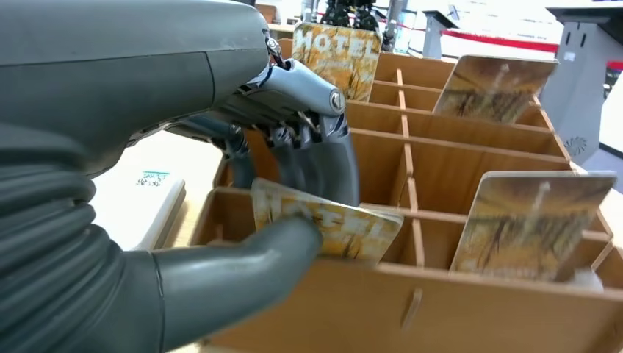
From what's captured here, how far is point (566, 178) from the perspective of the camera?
5.37 inches

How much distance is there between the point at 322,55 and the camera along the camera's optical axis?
8.40 inches

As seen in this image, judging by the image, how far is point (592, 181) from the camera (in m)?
0.14

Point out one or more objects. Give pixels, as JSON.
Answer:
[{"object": "yellow room key card", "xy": [345, 229]}]

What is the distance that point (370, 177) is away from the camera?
0.22 metres

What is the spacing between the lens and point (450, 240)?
0.578 feet

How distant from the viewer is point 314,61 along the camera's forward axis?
0.22 meters

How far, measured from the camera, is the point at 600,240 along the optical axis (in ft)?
0.55

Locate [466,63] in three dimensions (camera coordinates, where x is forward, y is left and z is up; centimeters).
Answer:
(18.8, -9.2, 6.9)

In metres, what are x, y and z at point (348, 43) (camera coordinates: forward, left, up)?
(0.209, -0.024, 0.089)

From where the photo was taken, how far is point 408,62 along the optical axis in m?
0.26

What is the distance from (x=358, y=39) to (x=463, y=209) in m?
0.14
